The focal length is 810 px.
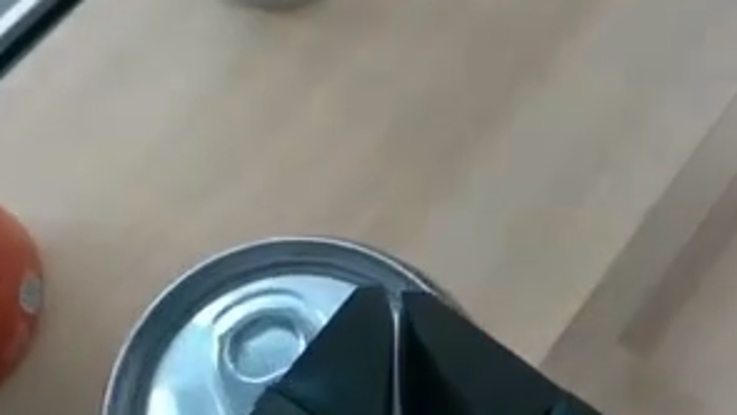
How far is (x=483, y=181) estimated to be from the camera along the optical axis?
0.26 metres

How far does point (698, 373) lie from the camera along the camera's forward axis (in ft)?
0.92

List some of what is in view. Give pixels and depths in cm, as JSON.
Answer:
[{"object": "shelf", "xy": [563, 78], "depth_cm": 26.7}]

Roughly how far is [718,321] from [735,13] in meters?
0.10

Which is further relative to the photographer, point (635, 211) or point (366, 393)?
point (635, 211)

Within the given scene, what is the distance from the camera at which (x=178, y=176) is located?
255 millimetres

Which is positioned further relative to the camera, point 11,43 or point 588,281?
point 11,43

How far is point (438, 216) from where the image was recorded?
0.25 metres

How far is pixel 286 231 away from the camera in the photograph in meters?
0.25

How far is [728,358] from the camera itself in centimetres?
28.2

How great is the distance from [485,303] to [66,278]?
4.99 inches

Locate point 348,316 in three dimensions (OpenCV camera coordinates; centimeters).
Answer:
(-0.3, 1.3, 9.6)

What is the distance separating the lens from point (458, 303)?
245 millimetres

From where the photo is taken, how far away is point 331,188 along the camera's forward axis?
254 millimetres

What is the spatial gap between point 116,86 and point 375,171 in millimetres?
92

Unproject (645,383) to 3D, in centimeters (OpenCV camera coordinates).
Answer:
(9.2, 5.9, 27.9)

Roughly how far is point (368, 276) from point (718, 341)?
20.6 centimetres

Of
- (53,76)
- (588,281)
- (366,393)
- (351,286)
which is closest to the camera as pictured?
(366,393)
